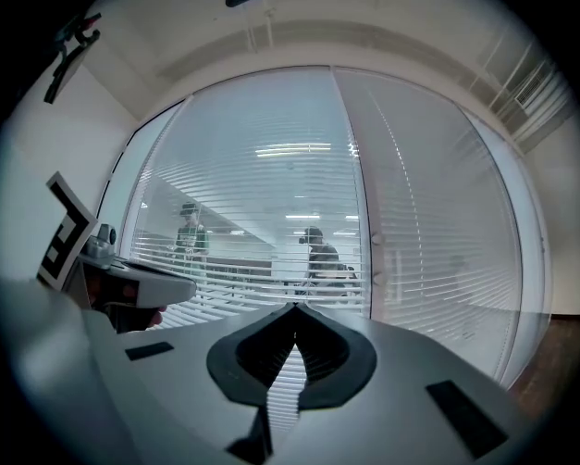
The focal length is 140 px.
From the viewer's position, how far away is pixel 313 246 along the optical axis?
339mm

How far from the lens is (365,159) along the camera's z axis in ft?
1.170

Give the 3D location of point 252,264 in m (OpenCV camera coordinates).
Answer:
(-0.095, 0.082, 0.347)

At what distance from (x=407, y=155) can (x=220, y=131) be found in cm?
73.1

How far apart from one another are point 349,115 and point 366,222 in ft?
1.441

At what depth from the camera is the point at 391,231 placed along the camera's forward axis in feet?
1.012

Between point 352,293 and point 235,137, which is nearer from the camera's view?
point 352,293

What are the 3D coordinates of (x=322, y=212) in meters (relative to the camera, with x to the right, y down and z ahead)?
(0.084, -0.052, 0.355)

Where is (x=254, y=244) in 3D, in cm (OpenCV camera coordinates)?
(-9.2, 3.0, 35.8)

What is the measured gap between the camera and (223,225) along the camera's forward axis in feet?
1.250

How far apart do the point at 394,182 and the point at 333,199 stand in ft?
0.666

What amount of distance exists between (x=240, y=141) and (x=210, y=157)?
131 millimetres

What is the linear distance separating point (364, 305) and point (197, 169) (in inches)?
26.78

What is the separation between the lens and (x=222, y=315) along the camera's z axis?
315 mm

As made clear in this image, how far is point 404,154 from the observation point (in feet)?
1.196

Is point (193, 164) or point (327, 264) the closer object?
point (327, 264)

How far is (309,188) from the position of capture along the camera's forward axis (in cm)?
37.5

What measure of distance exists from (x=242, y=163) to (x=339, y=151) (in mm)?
313

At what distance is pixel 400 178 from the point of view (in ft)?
1.137

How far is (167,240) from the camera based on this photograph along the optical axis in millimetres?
397
